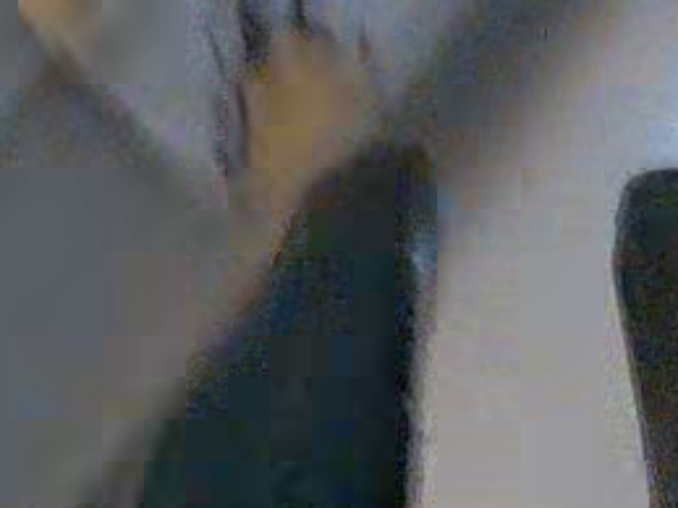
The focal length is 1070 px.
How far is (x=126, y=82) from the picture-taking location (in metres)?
0.356

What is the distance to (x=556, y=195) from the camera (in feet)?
2.139

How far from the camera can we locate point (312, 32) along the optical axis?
42.3cm

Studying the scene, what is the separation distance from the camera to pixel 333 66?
448 mm

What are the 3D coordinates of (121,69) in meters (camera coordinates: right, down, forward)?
(-0.070, -0.061, 0.350)

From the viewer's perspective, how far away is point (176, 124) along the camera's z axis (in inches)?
15.31

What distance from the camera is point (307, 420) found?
0.213 feet

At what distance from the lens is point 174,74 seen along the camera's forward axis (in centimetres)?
37.2

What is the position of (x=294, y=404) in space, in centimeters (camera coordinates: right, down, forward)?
(-0.2, 0.9, 6.6)

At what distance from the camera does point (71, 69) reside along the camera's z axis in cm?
33.4

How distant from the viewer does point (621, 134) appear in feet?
2.173
